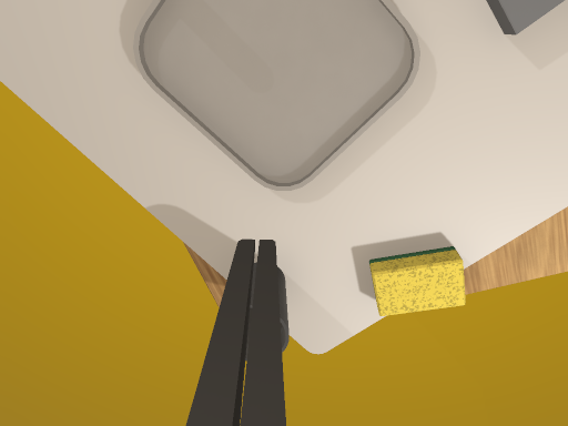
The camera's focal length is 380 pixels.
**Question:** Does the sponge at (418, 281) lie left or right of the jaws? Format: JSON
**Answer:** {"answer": "right"}

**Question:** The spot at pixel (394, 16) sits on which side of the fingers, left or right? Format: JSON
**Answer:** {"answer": "right"}

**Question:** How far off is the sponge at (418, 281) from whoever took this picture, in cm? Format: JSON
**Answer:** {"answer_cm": 37.4}

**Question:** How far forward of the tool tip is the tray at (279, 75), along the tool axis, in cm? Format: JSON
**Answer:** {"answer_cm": 22.2}

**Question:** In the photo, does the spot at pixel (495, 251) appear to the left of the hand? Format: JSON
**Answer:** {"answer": false}

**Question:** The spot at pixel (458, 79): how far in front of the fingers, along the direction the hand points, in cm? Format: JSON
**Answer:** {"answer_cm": 21.4}

